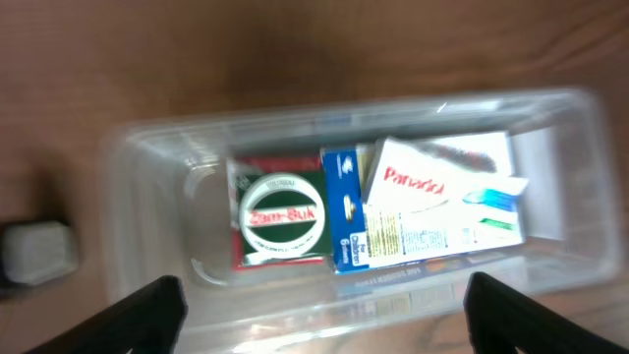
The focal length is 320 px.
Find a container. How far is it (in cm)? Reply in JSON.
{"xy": [267, 308], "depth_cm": 27.6}
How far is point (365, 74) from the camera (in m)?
0.303
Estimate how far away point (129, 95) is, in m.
0.270
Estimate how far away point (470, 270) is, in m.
0.293
